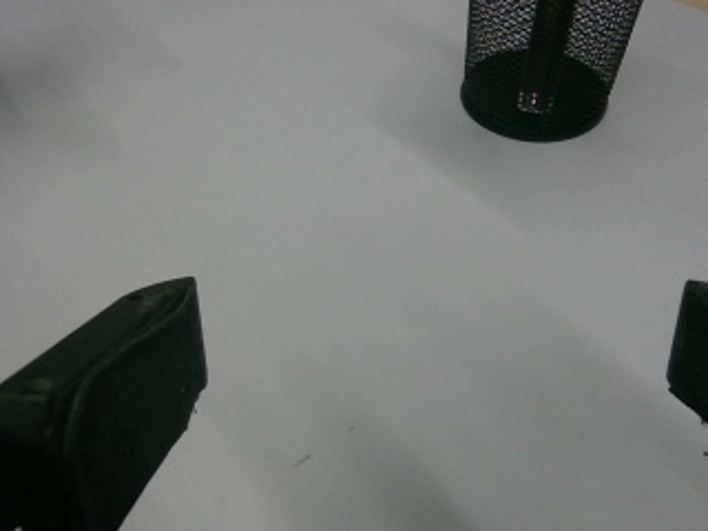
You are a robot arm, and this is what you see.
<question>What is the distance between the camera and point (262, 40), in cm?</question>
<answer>34 cm</answer>
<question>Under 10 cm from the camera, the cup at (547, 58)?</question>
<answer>No</answer>
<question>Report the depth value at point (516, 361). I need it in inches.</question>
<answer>7 in</answer>
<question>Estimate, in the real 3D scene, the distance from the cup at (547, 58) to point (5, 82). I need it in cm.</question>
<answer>34 cm</answer>
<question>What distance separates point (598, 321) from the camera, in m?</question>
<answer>0.19 m</answer>
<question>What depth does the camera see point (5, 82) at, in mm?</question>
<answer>339 mm</answer>
